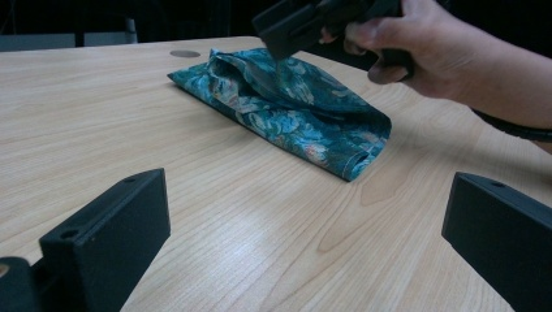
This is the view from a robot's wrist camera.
> how long is the cloth
[A] 4.1 inches [B] 2.3 inches [C] 12.8 inches [D] 7.2 inches
[D] 7.2 inches
